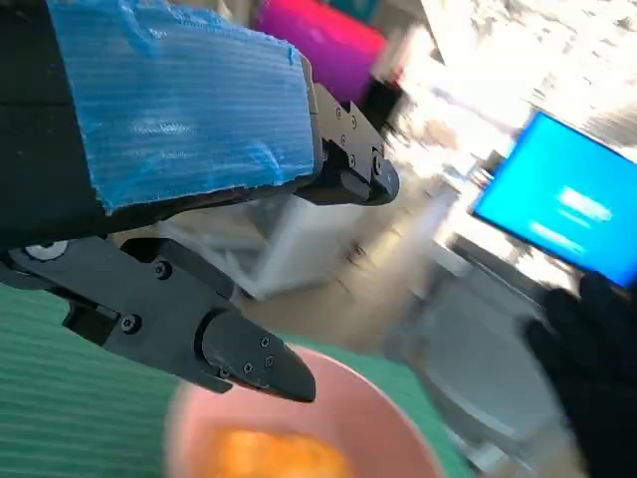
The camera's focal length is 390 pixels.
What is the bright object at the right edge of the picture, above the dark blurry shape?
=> A lit screen
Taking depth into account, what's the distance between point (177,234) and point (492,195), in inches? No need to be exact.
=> ~38 inches
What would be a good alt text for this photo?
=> A black robot gripper reaches over a pink bowl holding something orange, with a blurry, cluttered room behind.
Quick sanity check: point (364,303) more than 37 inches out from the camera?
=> Yes
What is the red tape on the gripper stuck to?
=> The tape is blue, and it's on the upper black part of the gripper.
